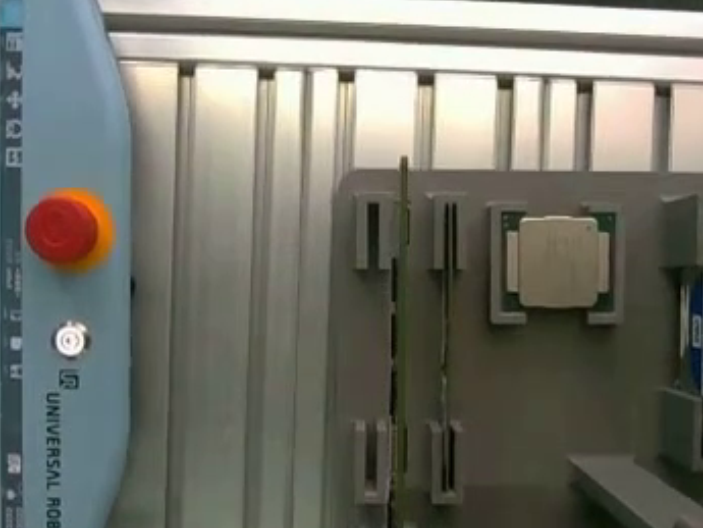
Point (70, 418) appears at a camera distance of 37 centimeters.
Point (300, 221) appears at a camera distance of 40 centimeters.
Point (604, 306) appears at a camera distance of 39 centimeters.
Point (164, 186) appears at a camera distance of 40 centimeters.
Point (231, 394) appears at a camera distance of 40 centimeters.
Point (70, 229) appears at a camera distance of 35 centimeters.
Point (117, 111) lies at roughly 37 centimeters from the camera.
